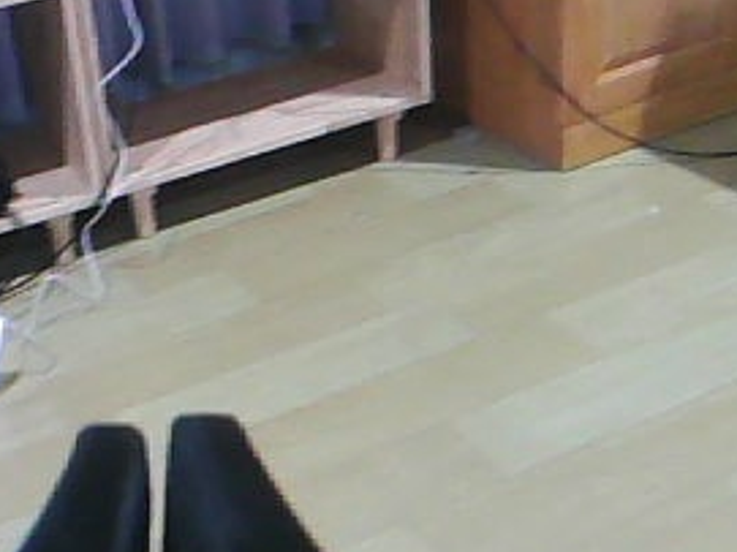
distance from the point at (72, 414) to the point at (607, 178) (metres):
0.98
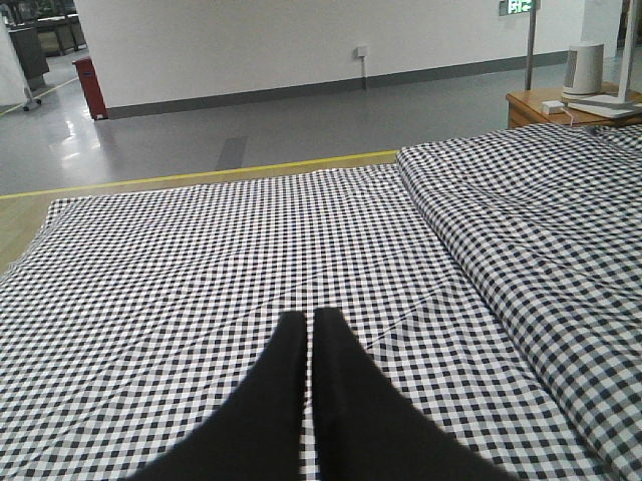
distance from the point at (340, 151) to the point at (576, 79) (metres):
1.64
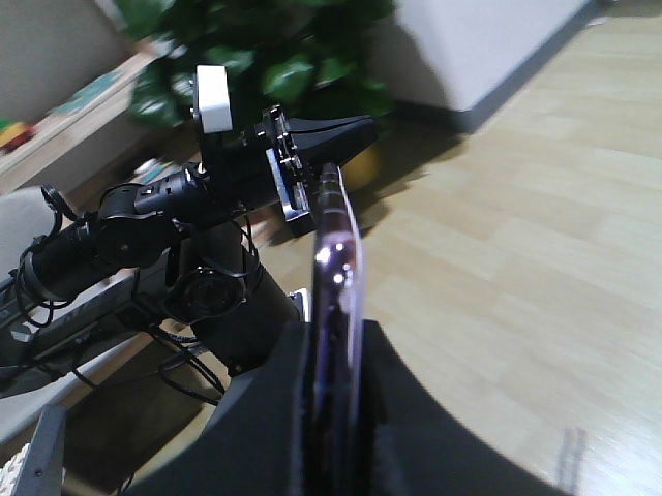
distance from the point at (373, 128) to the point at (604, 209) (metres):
1.04
